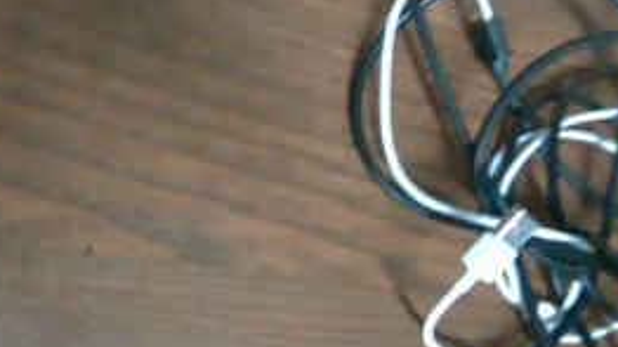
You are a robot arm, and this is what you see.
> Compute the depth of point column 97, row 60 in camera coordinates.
26.1 centimetres
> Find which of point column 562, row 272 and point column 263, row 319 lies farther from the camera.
Point column 562, row 272
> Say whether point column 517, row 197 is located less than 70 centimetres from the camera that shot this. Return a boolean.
True
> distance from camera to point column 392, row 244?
30.1 centimetres
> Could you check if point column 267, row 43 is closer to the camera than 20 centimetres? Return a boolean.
False
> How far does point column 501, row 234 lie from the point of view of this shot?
30.6 centimetres
